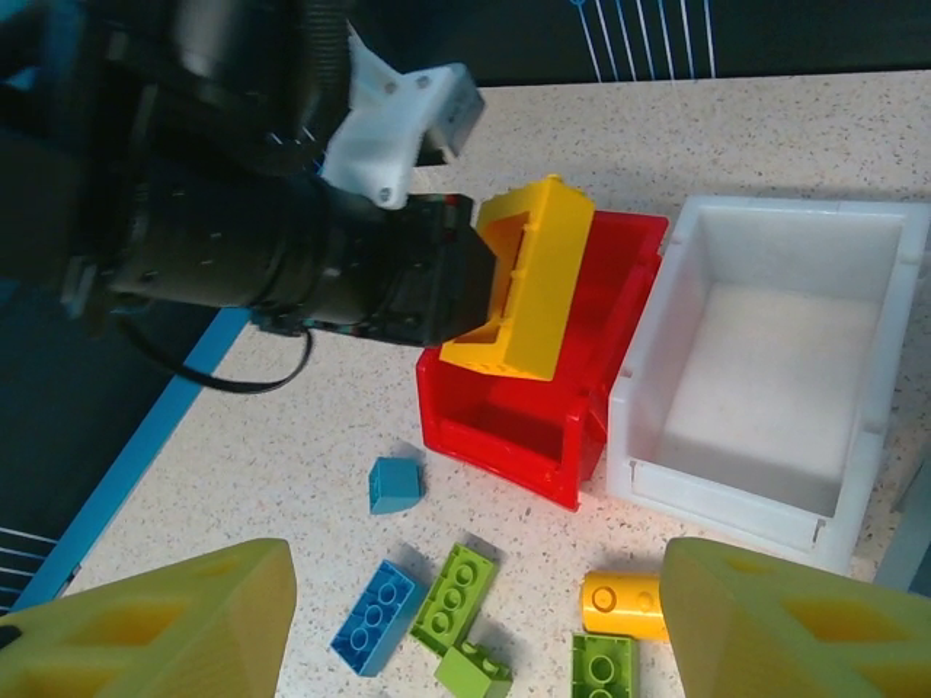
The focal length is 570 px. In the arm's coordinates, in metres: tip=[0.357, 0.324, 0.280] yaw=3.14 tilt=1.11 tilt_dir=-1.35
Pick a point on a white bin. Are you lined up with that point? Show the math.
White bin: at (751, 396)
Spot straight below the gripper: (691, 684)
Offset right in the picture ≈ 0.069 m
Offset up in the picture ≈ 0.151 m
Picture right, in the arm's axes = (cos(yaw), sin(yaw)) = (cos(3.14), sin(3.14)) = (-1.000, 0.002)
Picture up, in the arm's axes = (-sin(yaw), cos(yaw)) = (-0.002, -1.000)
Move = offset right × picture right + offset up × picture up = 0.069 × (-1.000, 0.002) + 0.151 × (-0.002, -1.000) = (-0.069, -0.151) m
Goal = tip + move = (0.357, 0.324) + (-0.069, -0.151) = (0.288, 0.173) m
Distance to move = √((-0.069)² + (-0.151)²) = 0.166 m
Lined up (within 0.02 m)? 0.166 ≥ 0.02, so no
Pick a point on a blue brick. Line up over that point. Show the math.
Blue brick: at (367, 640)
Spot straight below the gripper: (691, 684)
Offset right in the picture ≈ -0.186 m
Offset up in the picture ≈ 0.030 m
Picture right, in the arm's axes = (cos(yaw), sin(yaw)) = (cos(3.14), sin(3.14)) = (-1.000, 0.002)
Picture up, in the arm's axes = (-sin(yaw), cos(yaw)) = (-0.002, -1.000)
Move = offset right × picture right + offset up × picture up = -0.186 × (-1.000, 0.002) + 0.030 × (-0.002, -1.000) = (0.186, -0.030) m
Goal = tip + move = (0.357, 0.324) + (0.186, -0.030) = (0.543, 0.294) m
Distance to move = √(0.186² + (-0.030)²) = 0.188 m
Lined up before moving (within 0.02 m)? 0.188 ≥ 0.02, so no
